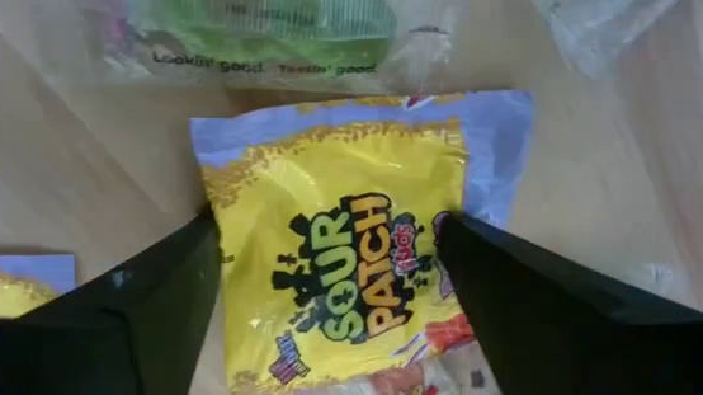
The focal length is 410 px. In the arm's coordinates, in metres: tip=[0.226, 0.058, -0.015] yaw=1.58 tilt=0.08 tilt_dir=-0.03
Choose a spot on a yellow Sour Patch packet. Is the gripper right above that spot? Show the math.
Yellow Sour Patch packet: at (339, 243)
Spot straight below the gripper: (345, 234)
Offset right in the image: about -0.003 m
Offset up in the image: about 0.008 m, ignoring height (the point only appears below the landing spot because of the viewpoint)
Image right, in the arm's axes = (cos(yaw), sin(yaw)) = (cos(1.58), sin(1.58)) = (-0.009, 1.000)
Image up, in the arm's axes = (-sin(yaw), cos(yaw)) = (-1.000, -0.009)
Move = offset right * image right + offset up * image up = -0.003 * (-0.009, 1.000) + 0.008 * (-1.000, -0.009) = (-0.008, -0.003) m
New position = tip + move = (0.226, 0.058) + (-0.008, -0.003) = (0.218, 0.055) m
Distance to move = sqrt((-0.008)^2 + (-0.003)^2) = 0.009 m
Lined up (within 0.02 m)? 0.009 < 0.02, so yes
